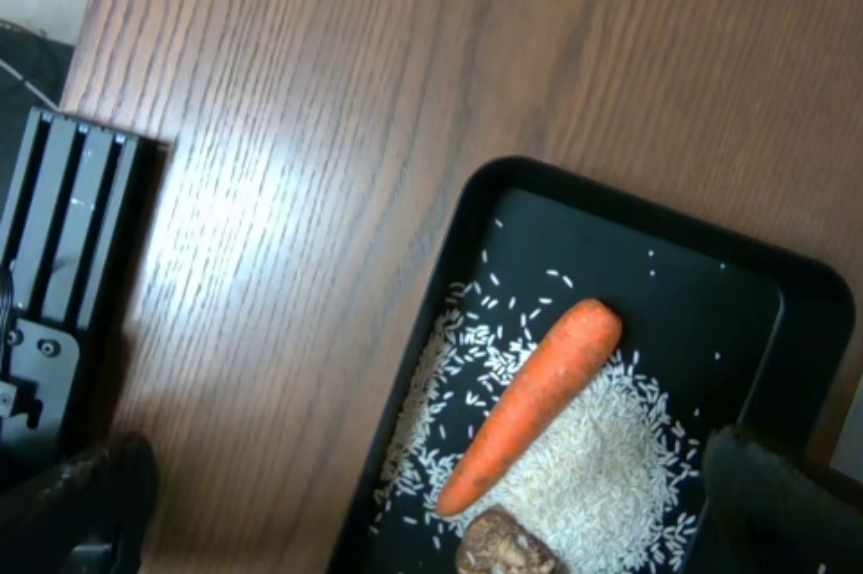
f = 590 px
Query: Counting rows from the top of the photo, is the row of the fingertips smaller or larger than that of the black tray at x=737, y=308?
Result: Larger.
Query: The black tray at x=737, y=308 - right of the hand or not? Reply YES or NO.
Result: YES.
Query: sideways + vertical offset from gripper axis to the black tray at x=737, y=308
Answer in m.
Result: Right by 0.157 m, then down by 0.084 m.
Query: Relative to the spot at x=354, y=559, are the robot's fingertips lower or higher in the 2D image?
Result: Higher.
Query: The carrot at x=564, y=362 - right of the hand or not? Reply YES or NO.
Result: YES.
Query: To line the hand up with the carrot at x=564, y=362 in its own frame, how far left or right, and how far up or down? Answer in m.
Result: Right by 0.064 m, then down by 0.096 m.
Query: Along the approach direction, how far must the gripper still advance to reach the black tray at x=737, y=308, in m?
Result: Approx. 0.185 m.
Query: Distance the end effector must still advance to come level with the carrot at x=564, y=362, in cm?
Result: Approx. 15.6 cm.
